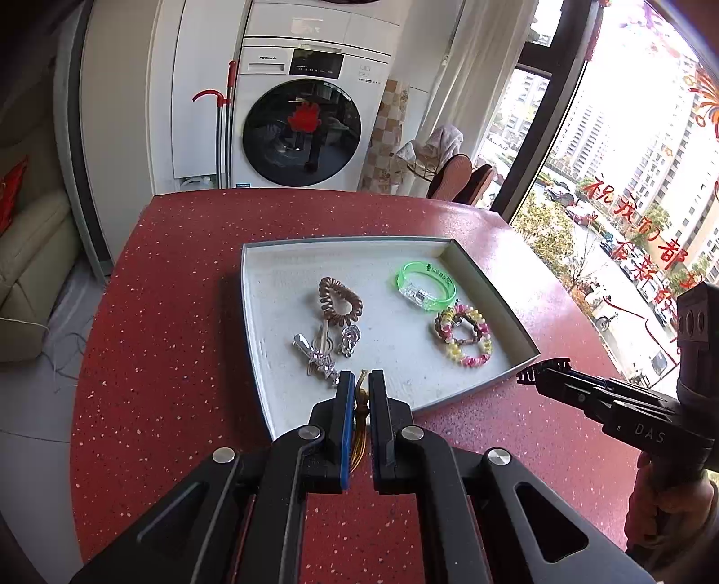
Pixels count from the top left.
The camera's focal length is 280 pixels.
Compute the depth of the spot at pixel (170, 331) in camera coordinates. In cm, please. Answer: 22.4
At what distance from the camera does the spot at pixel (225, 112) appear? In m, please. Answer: 0.637
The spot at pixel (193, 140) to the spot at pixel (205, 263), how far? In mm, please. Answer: 945
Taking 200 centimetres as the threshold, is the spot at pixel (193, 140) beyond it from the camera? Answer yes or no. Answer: no
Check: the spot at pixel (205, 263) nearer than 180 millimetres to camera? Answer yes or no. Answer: no
